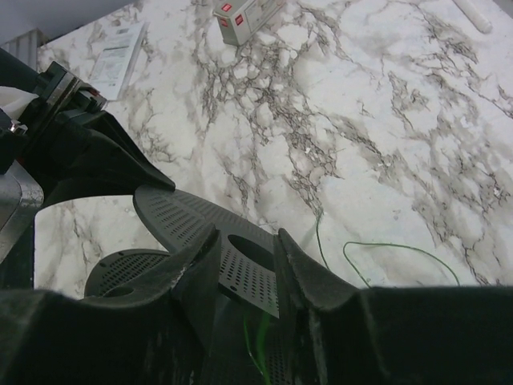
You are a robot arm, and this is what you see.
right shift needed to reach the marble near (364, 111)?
yep
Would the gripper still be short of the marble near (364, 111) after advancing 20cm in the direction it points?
yep
